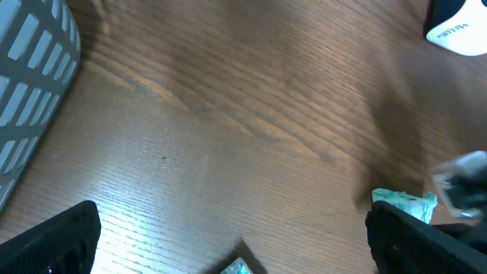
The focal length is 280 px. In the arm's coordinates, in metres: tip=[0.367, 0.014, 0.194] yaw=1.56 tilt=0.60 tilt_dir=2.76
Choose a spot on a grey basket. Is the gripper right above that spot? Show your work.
Grey basket: at (16, 40)
Where the gripper would land: (182, 169)
Error right in the picture ≈ -0.093 m
Error up in the picture ≈ 0.074 m
Picture right, in the arm's axes = (cos(yaw), sin(yaw)) = (cos(1.56), sin(1.56)) = (0.011, 1.000)
Picture up, in the arm's axes = (-sin(yaw), cos(yaw)) = (-1.000, 0.011)
Move = error right × picture right + error up × picture up = -0.093 × (0.011, 1.000) + 0.074 × (-1.000, 0.011) = (-0.075, -0.092) m
Target = tip + move = (0.367, 0.014) + (-0.075, -0.092) = (0.292, -0.078) m
Length of the move = √((-0.075)² + (-0.092)²) = 0.119 m
Lined up (within 0.02 m)? 0.119 ≥ 0.02, so no
